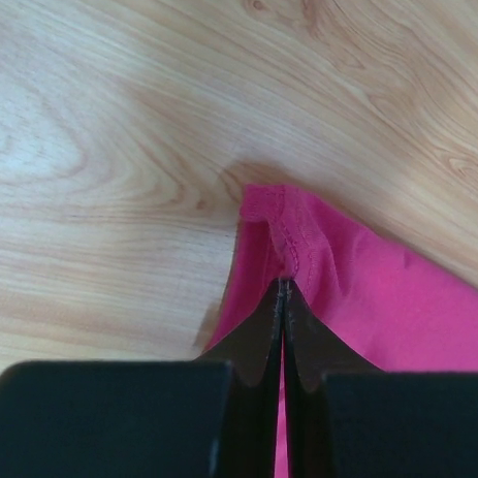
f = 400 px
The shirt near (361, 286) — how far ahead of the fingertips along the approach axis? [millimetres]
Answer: roughly 31 millimetres
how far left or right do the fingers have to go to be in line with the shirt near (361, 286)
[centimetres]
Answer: right: 3.9 centimetres
